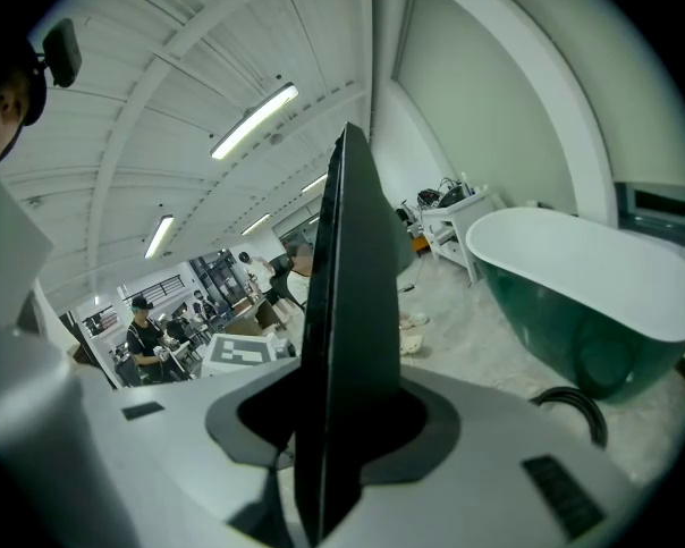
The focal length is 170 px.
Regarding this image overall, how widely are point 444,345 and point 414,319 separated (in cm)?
43.9

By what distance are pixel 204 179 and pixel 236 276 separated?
10.145 ft

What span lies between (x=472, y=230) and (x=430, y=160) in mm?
1574

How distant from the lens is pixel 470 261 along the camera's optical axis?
1401 mm

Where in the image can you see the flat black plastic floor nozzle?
(353, 308)

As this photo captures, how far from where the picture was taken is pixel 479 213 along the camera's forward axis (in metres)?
1.261

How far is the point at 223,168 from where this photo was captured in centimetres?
208.5

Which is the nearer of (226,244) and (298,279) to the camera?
(298,279)

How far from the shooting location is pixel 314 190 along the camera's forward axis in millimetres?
4281

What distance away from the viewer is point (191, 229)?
2957mm

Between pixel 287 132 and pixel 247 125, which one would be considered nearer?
pixel 247 125

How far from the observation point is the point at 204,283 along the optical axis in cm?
431.5

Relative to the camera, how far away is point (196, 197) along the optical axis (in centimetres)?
224.3

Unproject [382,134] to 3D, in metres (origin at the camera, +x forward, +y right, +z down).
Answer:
(2.689, 0.786, -2.659)

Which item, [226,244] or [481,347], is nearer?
[481,347]

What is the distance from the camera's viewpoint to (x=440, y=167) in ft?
5.770

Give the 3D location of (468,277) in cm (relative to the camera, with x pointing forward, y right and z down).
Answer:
(157.6, 133.2, 3.7)

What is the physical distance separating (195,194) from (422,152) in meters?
3.545
